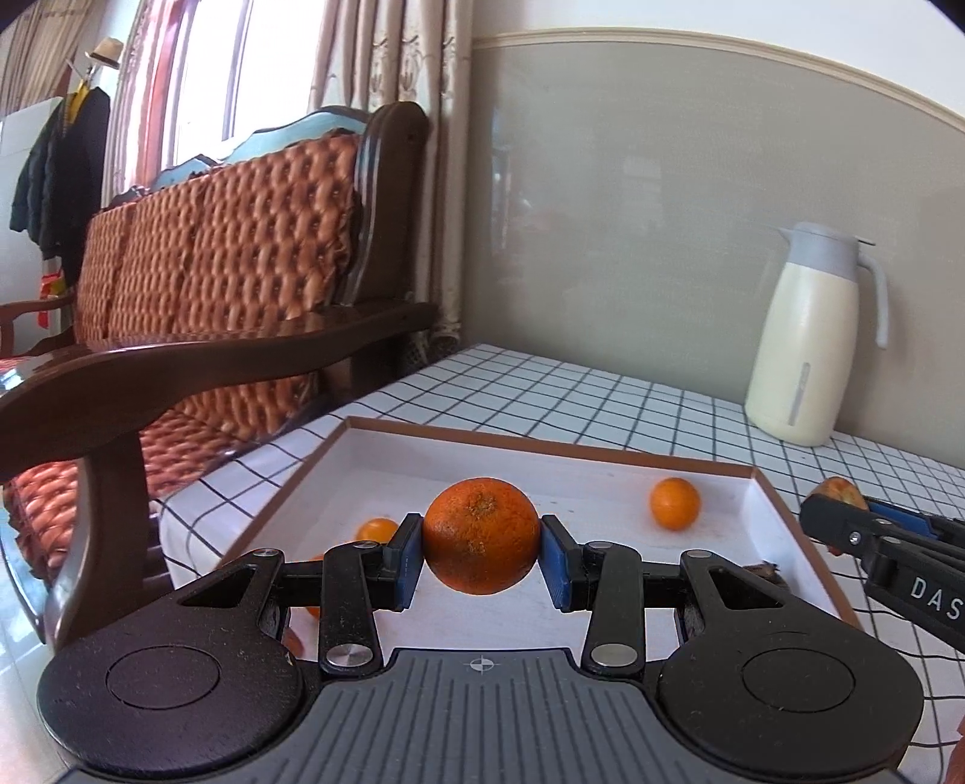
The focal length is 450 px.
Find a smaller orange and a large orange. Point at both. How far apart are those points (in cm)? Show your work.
Smaller orange: at (675, 499), depth ≈ 30.3 cm
Large orange: at (480, 529), depth ≈ 12.5 cm
Offset in the image plane ≈ 14.2 cm
Depth offset = 30.3 - 12.5 = 17.8 cm
Distance = sqrt(offset in the image plane^2 + depth offset^2) = sqrt(14.2^2 + 17.8^2) = 22.8 cm
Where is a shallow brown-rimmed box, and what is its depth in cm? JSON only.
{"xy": [373, 467], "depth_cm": 35.0}
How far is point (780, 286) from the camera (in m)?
0.46
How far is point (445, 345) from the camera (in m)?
0.78
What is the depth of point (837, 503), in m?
0.14
